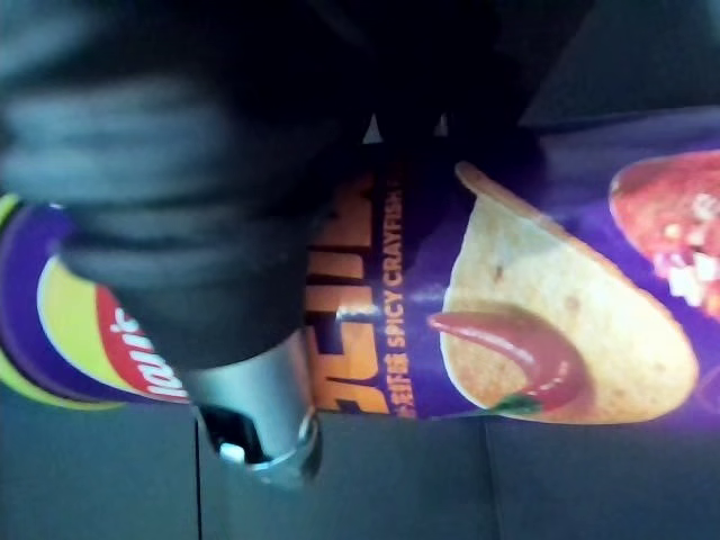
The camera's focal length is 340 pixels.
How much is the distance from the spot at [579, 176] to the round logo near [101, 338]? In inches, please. 4.6 in
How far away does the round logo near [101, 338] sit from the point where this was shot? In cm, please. 8.8 cm
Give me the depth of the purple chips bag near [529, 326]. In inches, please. 2.7 in
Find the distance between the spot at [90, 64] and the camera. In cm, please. 4.1 cm
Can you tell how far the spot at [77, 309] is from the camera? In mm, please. 86 mm
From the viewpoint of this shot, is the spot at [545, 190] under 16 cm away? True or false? true
